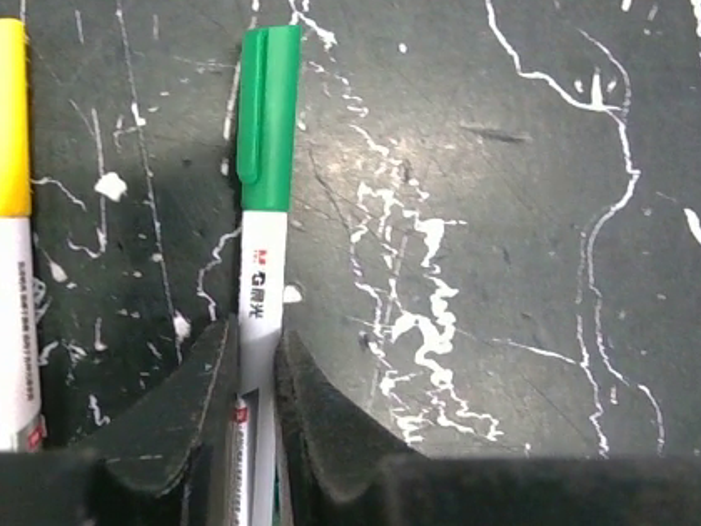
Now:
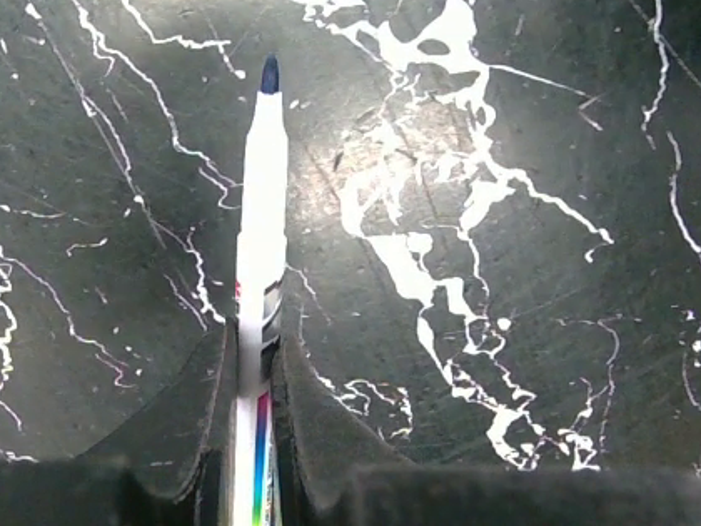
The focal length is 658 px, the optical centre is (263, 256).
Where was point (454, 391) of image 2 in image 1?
out of view
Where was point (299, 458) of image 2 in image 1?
on the gripper
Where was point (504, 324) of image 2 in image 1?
out of view
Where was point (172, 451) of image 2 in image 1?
on the gripper
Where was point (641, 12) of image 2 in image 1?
out of view
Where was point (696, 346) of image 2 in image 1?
out of view
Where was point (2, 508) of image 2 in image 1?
on the gripper
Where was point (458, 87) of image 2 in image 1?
out of view
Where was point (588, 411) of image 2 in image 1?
out of view
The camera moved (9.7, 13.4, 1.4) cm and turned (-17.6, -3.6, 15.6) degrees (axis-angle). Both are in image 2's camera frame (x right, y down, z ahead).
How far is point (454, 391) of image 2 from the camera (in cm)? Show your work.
Match in image 1: out of view, so can't triangulate
Depth by eye ≈ 22.8 cm
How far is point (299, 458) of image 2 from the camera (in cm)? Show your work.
Match in image 1: it moves with the camera, so can't triangulate
Depth by eye ≈ 7.6 cm
